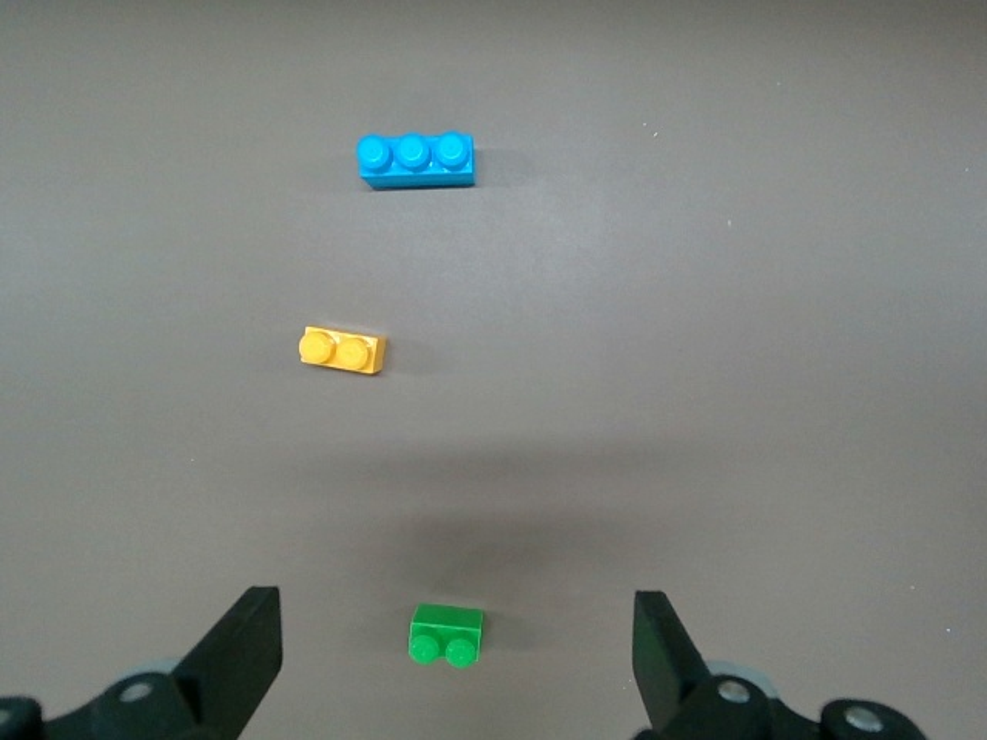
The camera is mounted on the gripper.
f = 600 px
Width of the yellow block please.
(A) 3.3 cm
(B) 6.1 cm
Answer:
A
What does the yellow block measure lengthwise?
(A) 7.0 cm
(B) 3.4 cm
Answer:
A
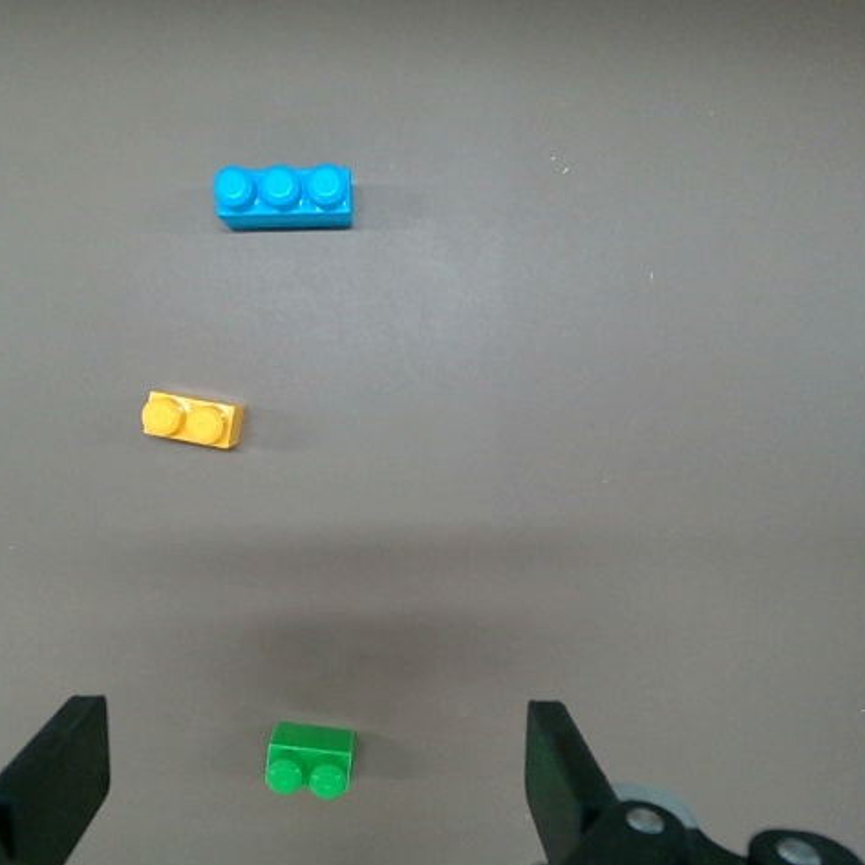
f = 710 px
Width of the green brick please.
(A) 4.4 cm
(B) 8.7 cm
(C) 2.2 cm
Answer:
A
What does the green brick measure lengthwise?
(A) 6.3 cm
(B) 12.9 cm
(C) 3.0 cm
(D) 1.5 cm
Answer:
A
